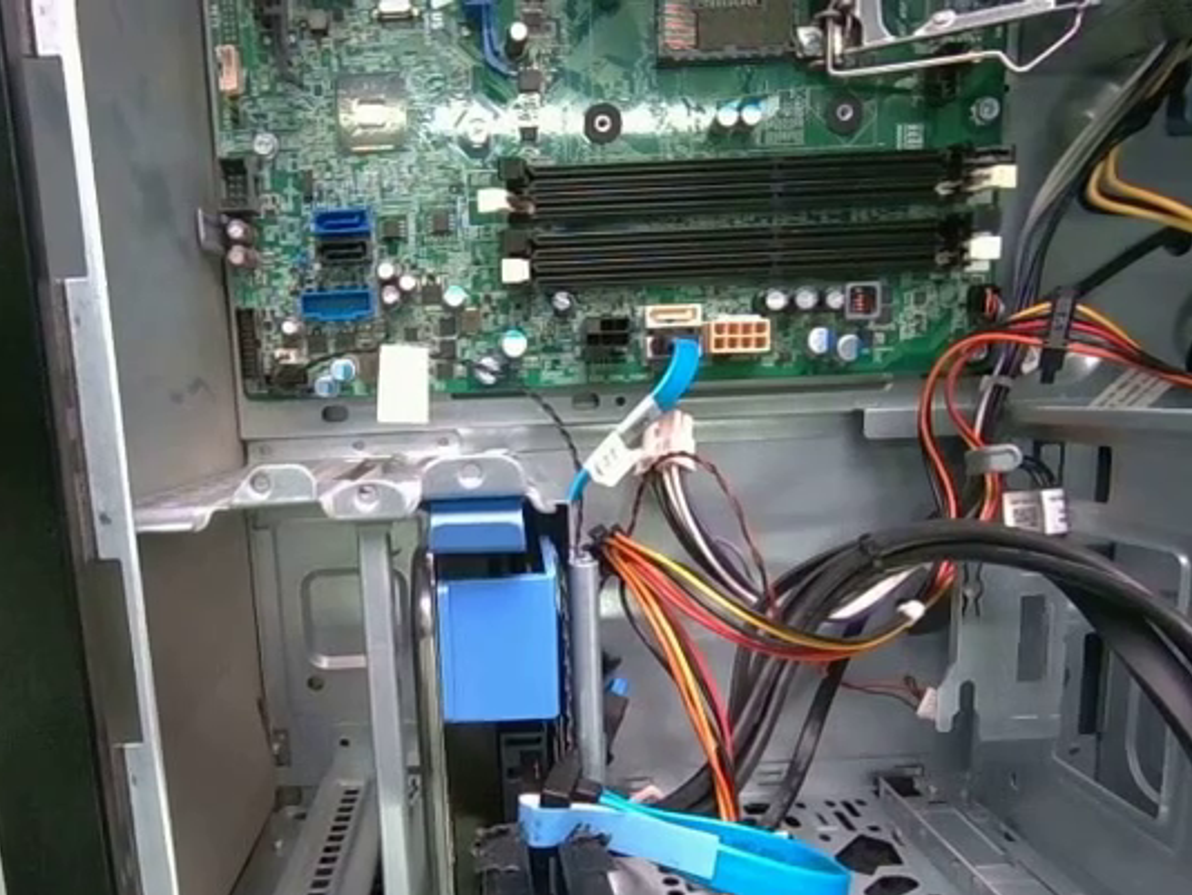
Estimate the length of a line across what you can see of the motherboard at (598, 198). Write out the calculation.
Real span ≈ 23.9 cm
Endpoints: (222, 198), (994, 198)
Span in the image = 994 − 222 = 772 px
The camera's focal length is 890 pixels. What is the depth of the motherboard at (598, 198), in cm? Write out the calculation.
Distance = focal length × real span ÷ span in the image = 890 × 23.9 ÷ 772 = 27.6 cm
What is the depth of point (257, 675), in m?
0.311
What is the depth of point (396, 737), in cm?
16.6
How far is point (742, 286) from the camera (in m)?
0.282
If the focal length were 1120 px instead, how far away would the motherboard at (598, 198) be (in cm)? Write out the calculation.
Distance = focal length × real span ÷ span in the image = 1120 × 23.9 ÷ 772 = 34.7 cm
